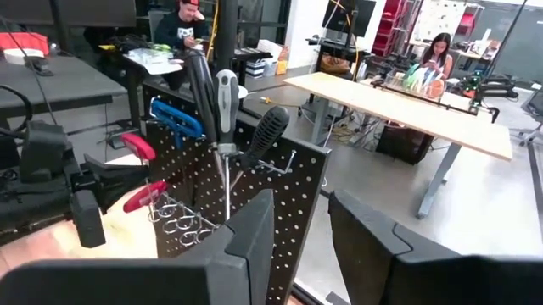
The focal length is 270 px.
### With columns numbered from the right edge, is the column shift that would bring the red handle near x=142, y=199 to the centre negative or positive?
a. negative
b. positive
a.

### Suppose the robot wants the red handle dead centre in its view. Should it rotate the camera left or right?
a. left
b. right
a.

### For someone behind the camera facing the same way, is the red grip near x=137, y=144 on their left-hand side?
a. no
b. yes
b.

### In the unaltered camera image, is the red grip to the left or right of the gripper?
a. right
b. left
b.

